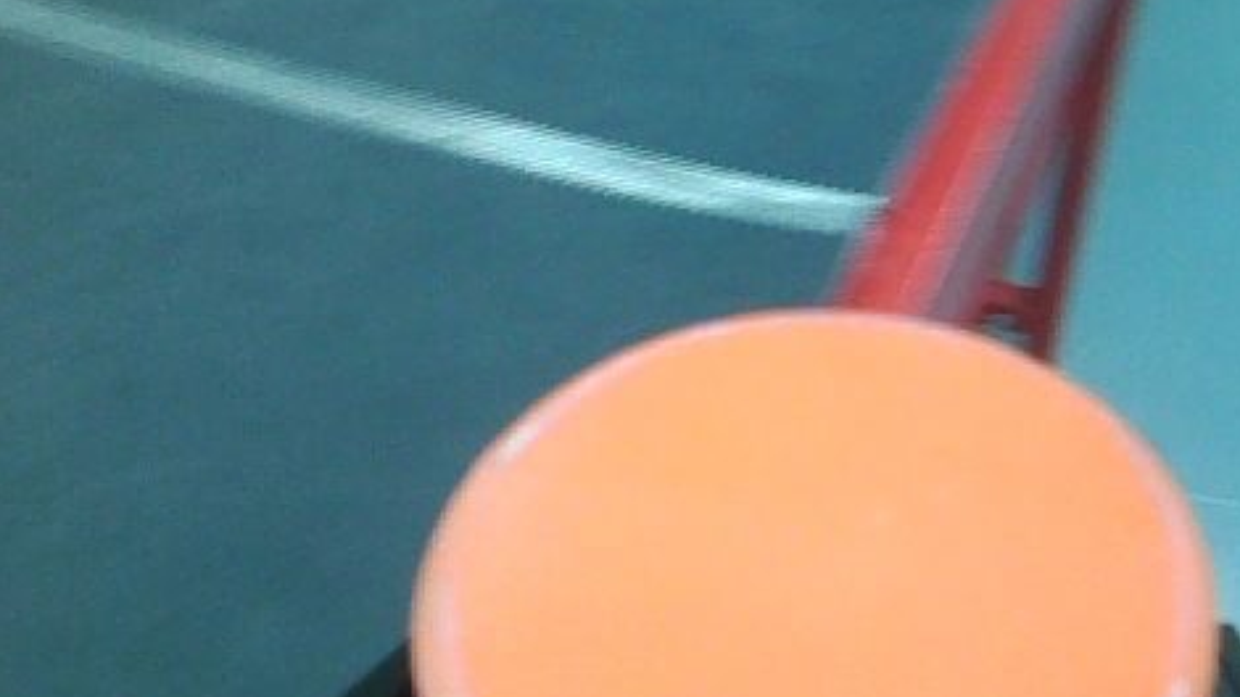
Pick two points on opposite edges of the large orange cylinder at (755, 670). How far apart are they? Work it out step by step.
Actual span ≈ 4.8 cm
Edge pixels: (412, 670), (1214, 670)
Span in pixels = 1214 - 412 = 802 px
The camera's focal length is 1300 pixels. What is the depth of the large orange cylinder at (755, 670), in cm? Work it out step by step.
Distance = focal length · actual span / span in pixels = 1300 · 4.8 / 802 = 7.8 cm
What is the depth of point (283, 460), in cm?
45.4
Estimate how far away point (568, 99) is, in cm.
61.3
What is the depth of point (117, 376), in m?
0.484
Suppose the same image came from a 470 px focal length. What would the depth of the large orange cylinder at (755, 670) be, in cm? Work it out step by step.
Distance = focal length · actual span / span in pixels = 470 · 4.8 / 802 = 2.8 cm
